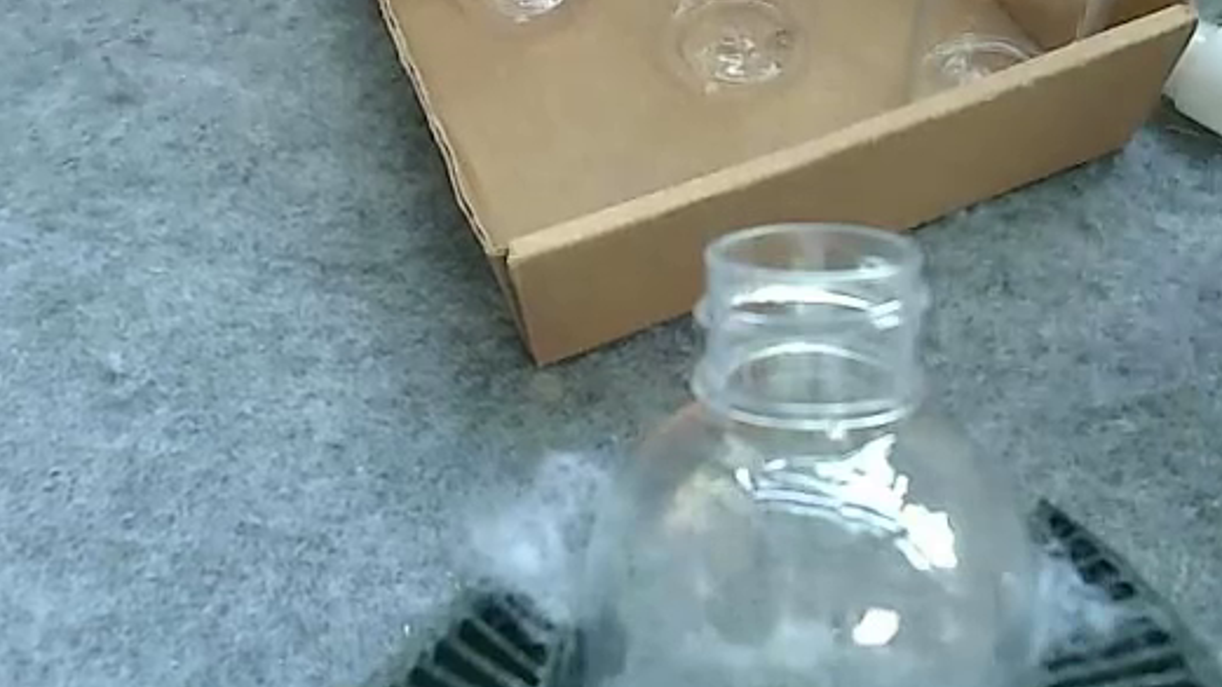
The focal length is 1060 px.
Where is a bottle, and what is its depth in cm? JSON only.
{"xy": [805, 643], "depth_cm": 10.0}
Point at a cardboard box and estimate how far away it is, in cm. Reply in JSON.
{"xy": [596, 174], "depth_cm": 25.3}
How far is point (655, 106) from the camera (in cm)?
26.3
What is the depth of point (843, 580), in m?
0.100
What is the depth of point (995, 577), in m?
0.103
